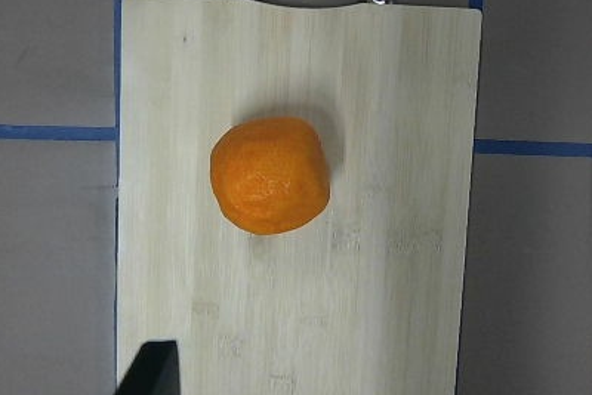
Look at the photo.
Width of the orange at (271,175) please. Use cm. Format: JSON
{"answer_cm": 7.3}
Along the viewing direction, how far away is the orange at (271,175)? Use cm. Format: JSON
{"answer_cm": 41.2}
